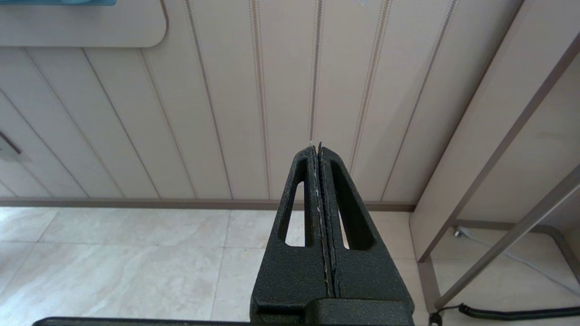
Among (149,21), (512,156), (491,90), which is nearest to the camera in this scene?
(149,21)

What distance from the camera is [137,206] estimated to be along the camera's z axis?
3.392 ft

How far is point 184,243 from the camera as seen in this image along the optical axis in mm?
948

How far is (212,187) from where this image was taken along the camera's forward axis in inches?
38.63

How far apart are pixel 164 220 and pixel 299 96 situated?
2.105 ft

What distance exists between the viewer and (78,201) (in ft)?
3.36

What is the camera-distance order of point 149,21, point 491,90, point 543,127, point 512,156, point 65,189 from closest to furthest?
point 149,21
point 491,90
point 543,127
point 512,156
point 65,189

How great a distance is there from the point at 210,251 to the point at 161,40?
0.62 meters

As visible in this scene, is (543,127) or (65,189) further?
(65,189)

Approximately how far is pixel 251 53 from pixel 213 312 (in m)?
0.68

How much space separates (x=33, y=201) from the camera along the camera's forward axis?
3.380 feet

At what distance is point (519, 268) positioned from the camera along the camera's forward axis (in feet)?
3.05

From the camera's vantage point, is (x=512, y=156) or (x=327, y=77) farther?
(x=512, y=156)

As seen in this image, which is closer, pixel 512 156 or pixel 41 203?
pixel 512 156

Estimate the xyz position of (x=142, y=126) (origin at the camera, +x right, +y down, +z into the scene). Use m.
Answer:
(-0.400, -0.108, 0.776)

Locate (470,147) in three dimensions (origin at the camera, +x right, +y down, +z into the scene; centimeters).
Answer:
(41.3, -4.7, 69.1)

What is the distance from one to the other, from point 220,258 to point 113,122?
0.49 metres

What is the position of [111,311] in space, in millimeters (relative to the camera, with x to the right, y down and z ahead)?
(-505, 401, 813)

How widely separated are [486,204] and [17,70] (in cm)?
131.1

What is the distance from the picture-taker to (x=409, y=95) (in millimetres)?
710

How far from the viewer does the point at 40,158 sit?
2.836 feet

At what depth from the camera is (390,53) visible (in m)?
0.63

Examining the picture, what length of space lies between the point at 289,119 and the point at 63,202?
2.877 feet
